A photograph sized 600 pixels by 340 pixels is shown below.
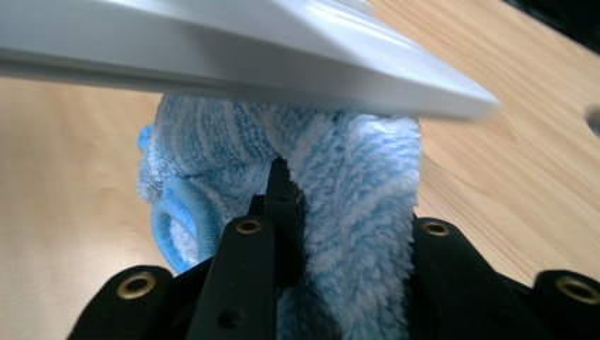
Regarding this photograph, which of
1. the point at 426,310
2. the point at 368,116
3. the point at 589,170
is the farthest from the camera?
the point at 589,170

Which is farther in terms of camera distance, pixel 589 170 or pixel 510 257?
pixel 589 170

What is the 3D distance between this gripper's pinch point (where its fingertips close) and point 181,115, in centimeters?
6.4

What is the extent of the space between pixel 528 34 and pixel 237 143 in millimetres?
376

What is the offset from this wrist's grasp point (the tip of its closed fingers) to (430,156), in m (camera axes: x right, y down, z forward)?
(0.093, -0.017, 0.126)

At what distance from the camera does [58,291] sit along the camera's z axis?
17.6 cm

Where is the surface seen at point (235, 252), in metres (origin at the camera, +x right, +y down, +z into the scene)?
(-0.013, 0.017, 0.065)

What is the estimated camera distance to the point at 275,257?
65 mm

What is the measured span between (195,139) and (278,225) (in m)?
0.056

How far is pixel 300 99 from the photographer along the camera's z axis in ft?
0.229

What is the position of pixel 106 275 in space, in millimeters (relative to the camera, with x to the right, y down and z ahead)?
(-115, 63, 182)

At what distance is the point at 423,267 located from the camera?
63mm

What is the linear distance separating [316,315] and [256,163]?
0.052 m

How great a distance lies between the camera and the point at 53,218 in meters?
0.198

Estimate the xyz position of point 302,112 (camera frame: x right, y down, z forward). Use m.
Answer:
(0.001, -0.016, 0.087)

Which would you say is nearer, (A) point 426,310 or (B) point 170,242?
(A) point 426,310

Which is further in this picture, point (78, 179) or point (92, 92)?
point (92, 92)

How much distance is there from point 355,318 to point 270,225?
2.8 cm

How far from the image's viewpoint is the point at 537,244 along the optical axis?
0.673 ft

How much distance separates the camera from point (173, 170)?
13.1 cm

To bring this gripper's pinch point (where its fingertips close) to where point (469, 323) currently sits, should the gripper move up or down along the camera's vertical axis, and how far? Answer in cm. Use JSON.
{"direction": "down", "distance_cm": 1.7}

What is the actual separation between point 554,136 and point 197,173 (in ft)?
0.943

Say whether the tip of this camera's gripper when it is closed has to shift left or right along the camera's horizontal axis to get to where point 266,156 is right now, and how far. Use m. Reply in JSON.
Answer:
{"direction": "left", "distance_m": 0.019}

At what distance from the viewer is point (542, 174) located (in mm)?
235

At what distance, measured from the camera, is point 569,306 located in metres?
0.054

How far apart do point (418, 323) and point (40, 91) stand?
12.64 inches

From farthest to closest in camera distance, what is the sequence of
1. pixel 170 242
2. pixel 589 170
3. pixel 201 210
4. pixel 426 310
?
1. pixel 589 170
2. pixel 170 242
3. pixel 201 210
4. pixel 426 310
